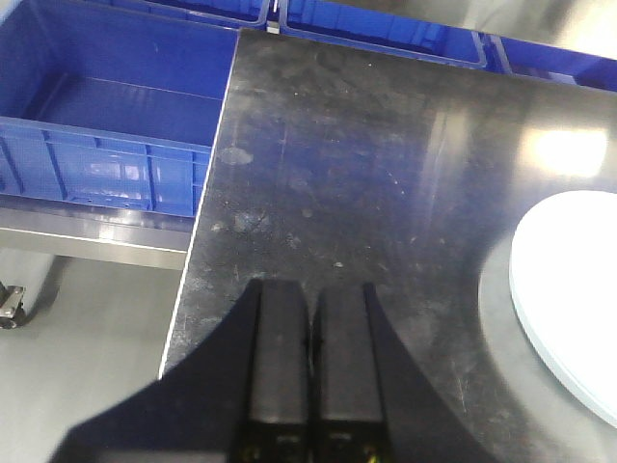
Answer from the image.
* **pixel (78,372) camera distance:** 1.015 m.
* **depth reading for pixel (17,258):** 1.159 m.
* **pixel (40,302) distance from lens:** 1.102 m.
* **estimated 3D distance, pixel (274,323) to pixel (17,258):** 1.262 m.
* **closer to camera (pixel (376,342) vs pixel (488,125)):** Pixel (376,342).
* **pixel (274,323) camera distance:** 0.097 m.
* **lens-to-pixel (286,86) distance:** 0.413 m.
